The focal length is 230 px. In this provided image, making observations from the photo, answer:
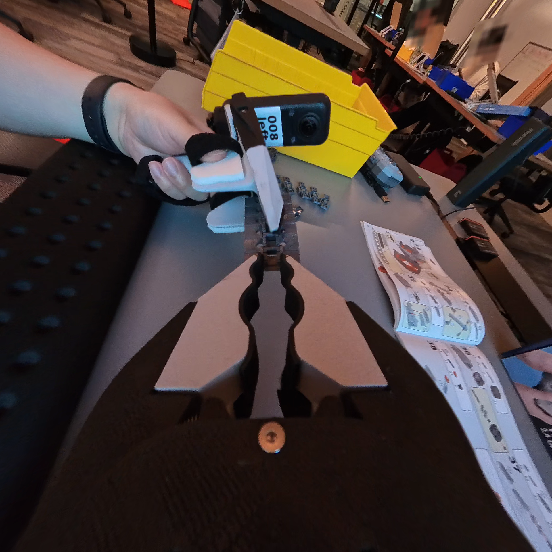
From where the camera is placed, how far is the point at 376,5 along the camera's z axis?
411.9 centimetres

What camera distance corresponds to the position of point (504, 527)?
0.136 ft

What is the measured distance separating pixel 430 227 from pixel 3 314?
0.563 metres

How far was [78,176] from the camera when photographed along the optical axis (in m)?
0.209

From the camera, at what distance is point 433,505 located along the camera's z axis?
41 millimetres

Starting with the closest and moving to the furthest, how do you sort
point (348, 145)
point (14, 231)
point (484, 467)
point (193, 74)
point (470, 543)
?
point (470, 543) < point (14, 231) < point (484, 467) < point (348, 145) < point (193, 74)

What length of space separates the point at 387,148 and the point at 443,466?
2.912 meters

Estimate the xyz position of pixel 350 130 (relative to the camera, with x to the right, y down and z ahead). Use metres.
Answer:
(0.119, -0.231, 0.368)

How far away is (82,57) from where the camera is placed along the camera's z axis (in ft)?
5.484

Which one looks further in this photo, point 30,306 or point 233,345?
point 30,306

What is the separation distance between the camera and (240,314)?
8.9 centimetres

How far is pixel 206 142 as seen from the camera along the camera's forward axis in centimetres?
17.1

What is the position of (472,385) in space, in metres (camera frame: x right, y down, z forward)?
(0.210, 0.117, 0.248)

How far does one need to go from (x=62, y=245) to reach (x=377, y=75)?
4267 mm

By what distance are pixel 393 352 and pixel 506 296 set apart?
0.481 meters

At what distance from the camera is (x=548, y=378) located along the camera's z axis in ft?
0.822

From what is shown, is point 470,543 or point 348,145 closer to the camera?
point 470,543

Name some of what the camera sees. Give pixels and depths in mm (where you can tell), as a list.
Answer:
- yellow bin (293,74)
- open instruction booklet (427,298): 280 mm
- black perforated mat (44,239): 168 mm
